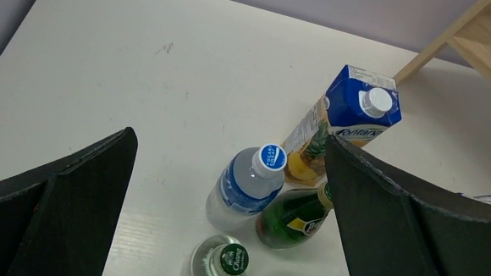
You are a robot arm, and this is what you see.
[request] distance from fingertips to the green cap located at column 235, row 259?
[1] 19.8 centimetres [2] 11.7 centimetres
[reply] 1
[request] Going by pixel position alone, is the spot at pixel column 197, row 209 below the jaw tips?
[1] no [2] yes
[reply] 2
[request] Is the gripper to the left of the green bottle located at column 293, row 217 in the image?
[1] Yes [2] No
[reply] 1
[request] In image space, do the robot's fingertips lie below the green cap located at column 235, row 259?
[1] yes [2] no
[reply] 2
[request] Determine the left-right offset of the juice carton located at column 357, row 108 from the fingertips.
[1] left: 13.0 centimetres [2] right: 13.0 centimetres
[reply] 2
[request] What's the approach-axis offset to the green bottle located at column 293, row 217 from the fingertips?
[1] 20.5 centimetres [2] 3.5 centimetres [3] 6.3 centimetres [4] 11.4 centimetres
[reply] 3
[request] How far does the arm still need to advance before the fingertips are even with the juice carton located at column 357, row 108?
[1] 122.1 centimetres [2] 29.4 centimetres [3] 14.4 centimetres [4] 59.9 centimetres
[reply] 3
